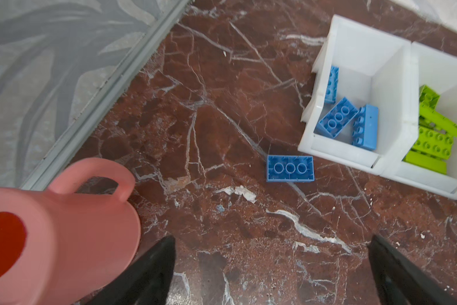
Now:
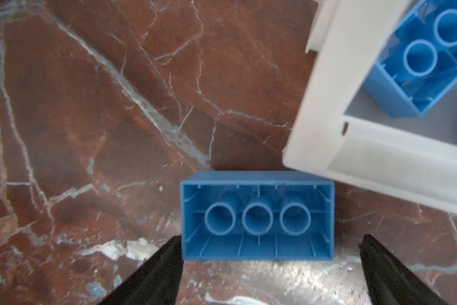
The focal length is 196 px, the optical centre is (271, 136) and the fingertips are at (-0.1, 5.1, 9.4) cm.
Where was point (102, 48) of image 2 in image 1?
[232, 117]
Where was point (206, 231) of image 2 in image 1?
[274, 171]
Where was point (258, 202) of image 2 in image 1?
[290, 162]
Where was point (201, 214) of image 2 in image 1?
[272, 166]
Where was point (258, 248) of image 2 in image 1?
[290, 178]
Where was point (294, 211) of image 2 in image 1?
[301, 166]
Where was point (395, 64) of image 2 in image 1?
[326, 125]
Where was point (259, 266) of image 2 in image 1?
[286, 196]
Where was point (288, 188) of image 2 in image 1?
[299, 158]
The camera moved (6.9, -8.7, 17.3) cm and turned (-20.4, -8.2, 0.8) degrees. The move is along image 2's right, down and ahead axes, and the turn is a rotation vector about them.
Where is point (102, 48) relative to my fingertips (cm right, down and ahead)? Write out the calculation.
In image 1: (232, 117)
Lens distortion: small
Without the rotation = (232, 117) rotated by (20.4, 8.2, -0.8) degrees = (257, 42)
Parallax in x = 257 - 102 = 155 px
Pixels from centre = 257 - 271 = -14 px
Depth = (focal length * move right - pixels from centre * move ahead) / parallax = (196 * 6.9 - (-14) * 17.3) / 155 = (1352.4 - (-242.2)) / 155 = 1594.6 / 155 = 10.3 cm
Right of the camera ≈ -8.9 cm
Down from the camera ≈ -4.3 cm
Offset = (right, down, depth) - fingertips = (-8.9, -4.3, 10.3) - (-0.1, 5.1, 9.4) = (-8.8, -9.4, 0.9) cm
Between the fingers? no
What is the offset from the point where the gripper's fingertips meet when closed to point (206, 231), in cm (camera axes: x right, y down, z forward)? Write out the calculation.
In image 1: (274, 171)
Lens distortion: small
Without the rotation = (274, 171) rotated by (20.4, 8.2, -0.8) degrees = (303, 100)
Parallax in y = 100 - 231 = -131 px
Pixels from centre = 100 - 136 = -36 px
Depth = (focal length * move down - pixels from centre * move ahead) / parallax = (196 * (-8.7) - (-36) * 17.3) / (-131) = (-1705.2 - (-622.8)) / (-131) = -1082.4 / (-131) = 8.3 cm
Right of the camera ≈ -2.8 cm
Down from the camera ≈ 3.8 cm
Offset = (right, down, depth) - fingertips = (-2.8, 3.8, 8.3) - (-0.1, 5.1, 9.4) = (-2.7, -1.3, -1.1) cm
Between the fingers? maybe
